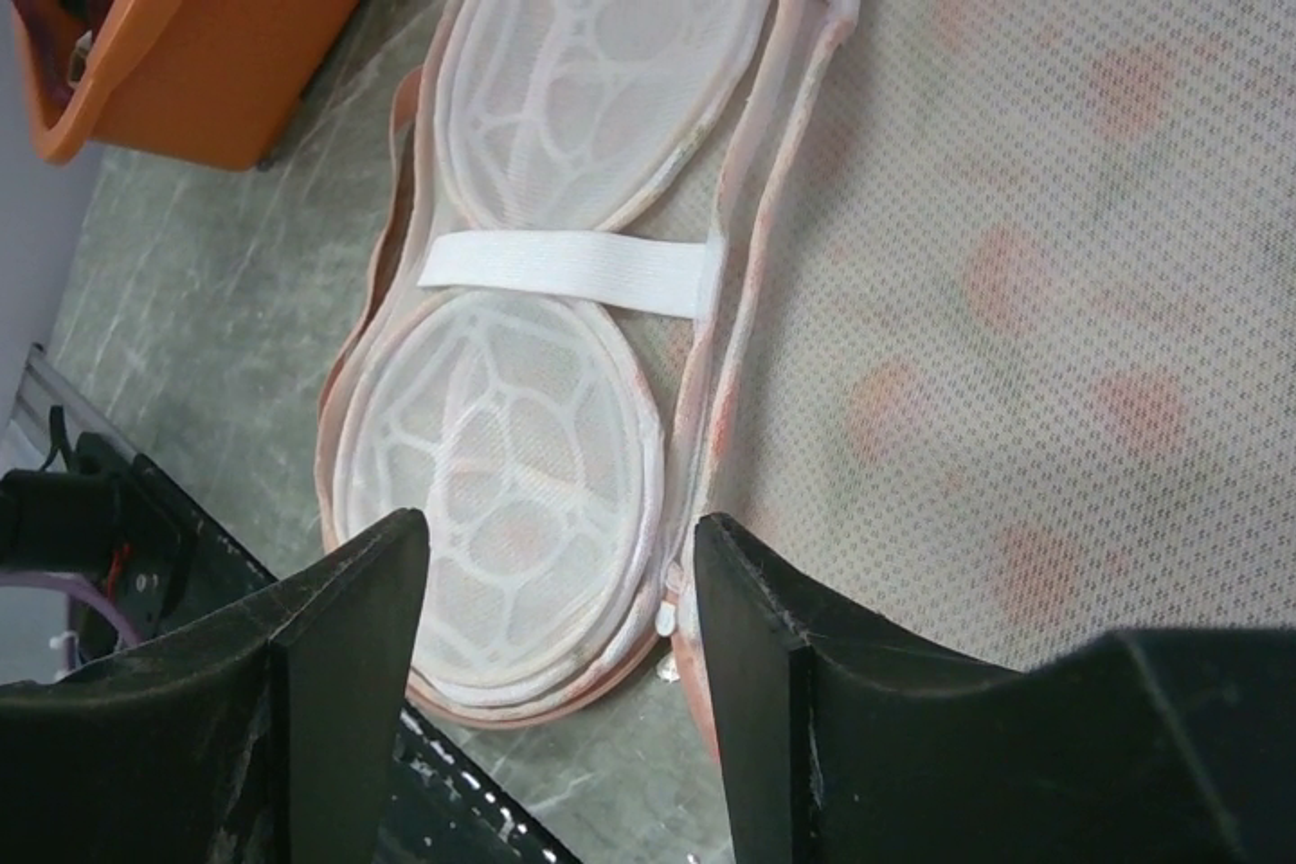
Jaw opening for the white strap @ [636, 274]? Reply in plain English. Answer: Close to 2.2 centimeters.
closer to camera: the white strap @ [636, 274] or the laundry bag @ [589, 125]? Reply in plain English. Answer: Should be the white strap.
